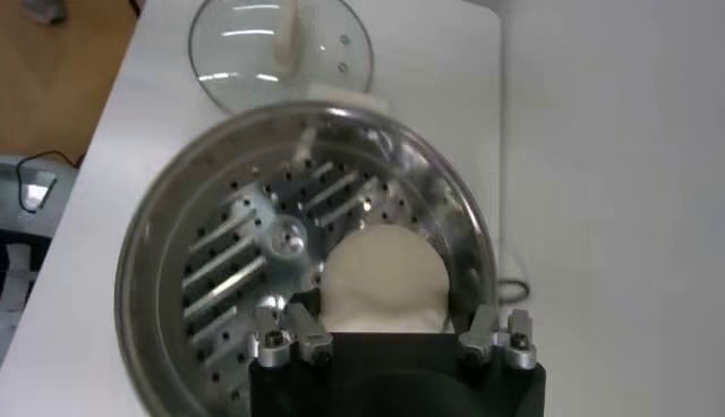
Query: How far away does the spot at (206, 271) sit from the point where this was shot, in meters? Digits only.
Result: 0.340
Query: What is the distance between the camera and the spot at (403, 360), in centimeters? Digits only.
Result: 14.7
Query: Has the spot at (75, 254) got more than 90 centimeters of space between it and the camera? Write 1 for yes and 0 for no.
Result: 0
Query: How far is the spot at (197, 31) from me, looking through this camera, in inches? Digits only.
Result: 22.5
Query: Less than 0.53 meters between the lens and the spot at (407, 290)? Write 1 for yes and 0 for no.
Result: 1
